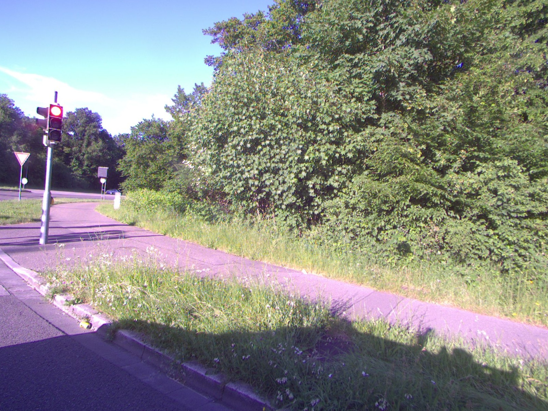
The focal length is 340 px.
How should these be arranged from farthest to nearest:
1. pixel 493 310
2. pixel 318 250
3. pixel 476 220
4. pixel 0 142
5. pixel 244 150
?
1. pixel 0 142
2. pixel 244 150
3. pixel 318 250
4. pixel 476 220
5. pixel 493 310

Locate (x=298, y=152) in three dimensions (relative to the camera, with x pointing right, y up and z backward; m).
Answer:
(0.63, 1.34, -8.90)

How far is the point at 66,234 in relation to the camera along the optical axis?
9.65 metres

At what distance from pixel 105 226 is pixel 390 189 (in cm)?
969

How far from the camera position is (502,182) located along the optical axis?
7236mm

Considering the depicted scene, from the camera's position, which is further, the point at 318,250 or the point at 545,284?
the point at 318,250

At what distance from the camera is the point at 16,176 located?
65.3m

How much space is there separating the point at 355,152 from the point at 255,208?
193 inches

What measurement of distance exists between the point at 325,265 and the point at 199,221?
20.9 feet

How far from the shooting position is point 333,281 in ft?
23.2

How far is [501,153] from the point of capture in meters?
7.56

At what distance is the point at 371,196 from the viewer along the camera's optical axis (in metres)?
9.41

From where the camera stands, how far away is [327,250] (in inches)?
351

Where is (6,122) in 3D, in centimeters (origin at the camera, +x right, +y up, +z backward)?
(-4985, 1496, -6110)

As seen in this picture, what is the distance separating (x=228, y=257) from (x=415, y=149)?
5009 millimetres

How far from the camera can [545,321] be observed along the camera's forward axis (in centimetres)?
560

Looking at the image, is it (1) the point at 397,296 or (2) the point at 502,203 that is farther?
(2) the point at 502,203

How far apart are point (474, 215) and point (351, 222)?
280 cm

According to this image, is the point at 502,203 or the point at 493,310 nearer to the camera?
the point at 493,310

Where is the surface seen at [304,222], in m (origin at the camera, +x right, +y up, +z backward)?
(1.02, -0.55, -11.26)

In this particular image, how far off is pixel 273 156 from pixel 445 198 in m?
4.55

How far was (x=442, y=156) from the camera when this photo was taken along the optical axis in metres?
7.99

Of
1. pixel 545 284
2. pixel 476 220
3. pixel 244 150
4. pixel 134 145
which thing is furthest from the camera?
pixel 134 145
